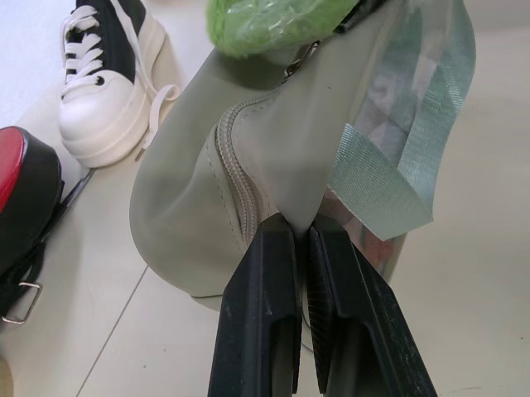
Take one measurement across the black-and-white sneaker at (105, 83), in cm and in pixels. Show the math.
True size: about 12.5 cm
Edge pixels: (64, 83), (179, 83)
Size in pixels = 179 - 64 = 115 px
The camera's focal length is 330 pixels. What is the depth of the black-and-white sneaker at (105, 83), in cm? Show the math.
Distance = focal length * true size / size in pixels = 330 * 12.5 / 115 = 35.9 cm
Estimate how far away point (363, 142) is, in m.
0.105
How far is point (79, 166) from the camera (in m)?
0.378
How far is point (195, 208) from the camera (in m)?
0.111
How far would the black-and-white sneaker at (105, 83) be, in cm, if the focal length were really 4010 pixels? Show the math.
Distance = focal length * true size / size in pixels = 4010 * 12.5 / 115 = 435.9 cm
